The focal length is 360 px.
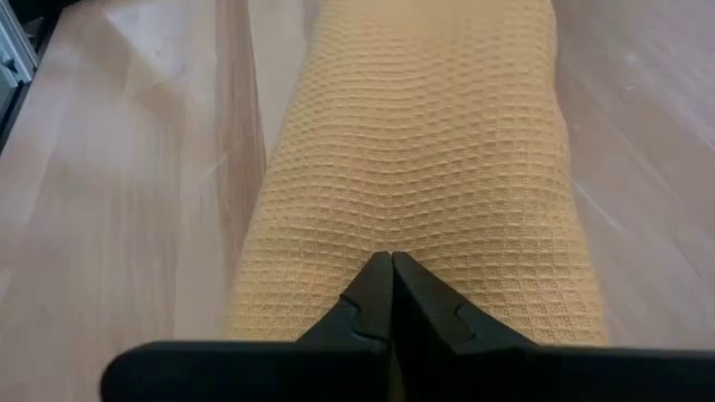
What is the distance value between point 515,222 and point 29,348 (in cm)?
20.2

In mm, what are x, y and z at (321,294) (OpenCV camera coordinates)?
(-12, 28, 113)

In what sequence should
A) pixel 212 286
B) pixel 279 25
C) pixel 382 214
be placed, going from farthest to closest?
pixel 279 25 → pixel 212 286 → pixel 382 214

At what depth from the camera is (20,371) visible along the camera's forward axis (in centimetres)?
14.9

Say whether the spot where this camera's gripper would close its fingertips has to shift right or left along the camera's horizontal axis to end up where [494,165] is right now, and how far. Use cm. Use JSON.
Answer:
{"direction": "right", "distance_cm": 3.3}

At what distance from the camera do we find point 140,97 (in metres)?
0.230

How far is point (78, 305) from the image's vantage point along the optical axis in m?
0.159

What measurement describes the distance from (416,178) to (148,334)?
0.122m

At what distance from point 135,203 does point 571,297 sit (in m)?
0.192

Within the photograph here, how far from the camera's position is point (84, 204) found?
0.191 metres

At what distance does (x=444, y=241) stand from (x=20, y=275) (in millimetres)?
206

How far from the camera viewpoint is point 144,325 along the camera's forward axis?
0.476 ft

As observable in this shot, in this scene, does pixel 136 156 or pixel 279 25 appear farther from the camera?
pixel 279 25

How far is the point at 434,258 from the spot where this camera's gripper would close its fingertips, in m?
0.013

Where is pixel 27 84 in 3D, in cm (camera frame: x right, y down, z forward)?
(-25.9, -9.3, 27.9)

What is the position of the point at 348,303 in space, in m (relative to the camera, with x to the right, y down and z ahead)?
(-0.002, 0.020, 0.071)

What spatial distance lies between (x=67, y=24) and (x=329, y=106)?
0.329 metres

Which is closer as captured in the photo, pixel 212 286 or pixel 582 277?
pixel 582 277

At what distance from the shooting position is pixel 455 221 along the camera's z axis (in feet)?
0.367

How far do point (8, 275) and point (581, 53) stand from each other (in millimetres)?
293

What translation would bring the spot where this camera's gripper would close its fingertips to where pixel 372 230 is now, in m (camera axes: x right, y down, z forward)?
(-0.006, -0.010, 0.009)

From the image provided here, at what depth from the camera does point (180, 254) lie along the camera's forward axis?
0.158 metres

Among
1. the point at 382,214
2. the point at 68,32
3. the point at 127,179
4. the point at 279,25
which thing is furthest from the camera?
the point at 68,32

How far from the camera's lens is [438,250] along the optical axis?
11.1 centimetres

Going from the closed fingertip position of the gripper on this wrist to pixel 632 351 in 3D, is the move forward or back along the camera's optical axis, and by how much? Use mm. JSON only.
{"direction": "back", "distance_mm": 73}

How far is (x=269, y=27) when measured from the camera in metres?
0.232

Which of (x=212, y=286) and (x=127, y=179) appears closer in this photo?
(x=212, y=286)
